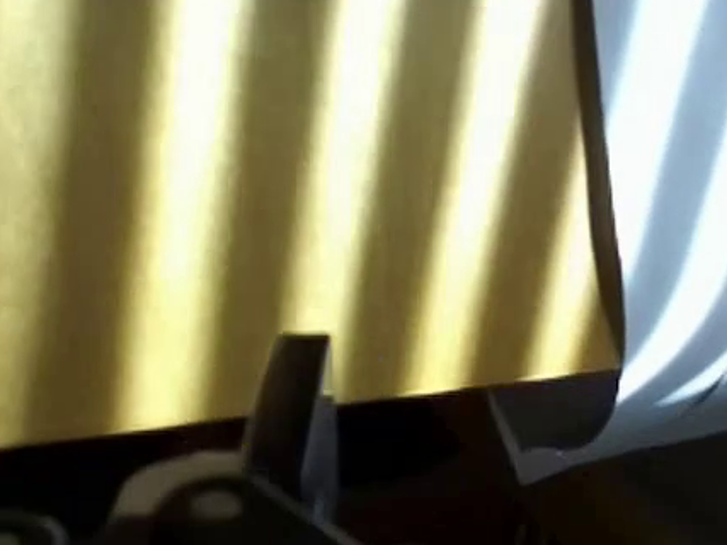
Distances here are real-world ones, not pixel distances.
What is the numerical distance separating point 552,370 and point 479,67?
7.6cm

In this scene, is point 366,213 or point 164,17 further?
point 366,213

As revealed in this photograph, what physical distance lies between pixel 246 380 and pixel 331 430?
0.307 ft

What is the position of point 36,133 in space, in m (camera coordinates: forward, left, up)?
(0.199, 0.051, 0.022)

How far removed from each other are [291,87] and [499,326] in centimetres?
7.6

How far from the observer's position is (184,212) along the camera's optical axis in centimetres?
21.7

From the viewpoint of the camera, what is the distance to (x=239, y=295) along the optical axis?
22.9cm

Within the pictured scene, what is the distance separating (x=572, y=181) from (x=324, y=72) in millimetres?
66

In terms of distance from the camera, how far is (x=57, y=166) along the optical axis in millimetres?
203

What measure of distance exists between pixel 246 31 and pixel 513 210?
2.87 inches

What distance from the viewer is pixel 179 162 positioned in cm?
21.3

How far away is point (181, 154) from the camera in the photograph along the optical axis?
212 millimetres

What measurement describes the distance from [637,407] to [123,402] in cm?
13.3

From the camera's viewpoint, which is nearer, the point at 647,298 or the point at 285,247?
the point at 285,247

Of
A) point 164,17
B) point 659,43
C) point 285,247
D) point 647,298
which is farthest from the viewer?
point 647,298

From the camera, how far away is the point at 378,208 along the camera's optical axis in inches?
9.31

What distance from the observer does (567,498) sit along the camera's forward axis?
3.225 ft

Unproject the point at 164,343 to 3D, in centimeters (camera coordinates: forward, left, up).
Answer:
(22.5, 3.5, -1.2)

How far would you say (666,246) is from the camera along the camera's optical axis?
279mm

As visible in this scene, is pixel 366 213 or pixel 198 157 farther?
pixel 366 213

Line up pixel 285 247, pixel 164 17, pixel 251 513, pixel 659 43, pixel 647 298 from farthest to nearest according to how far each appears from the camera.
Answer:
pixel 647 298
pixel 659 43
pixel 285 247
pixel 164 17
pixel 251 513

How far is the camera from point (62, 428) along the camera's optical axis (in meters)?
0.22

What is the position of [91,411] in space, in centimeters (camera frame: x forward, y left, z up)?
(22.3, 4.7, -2.4)
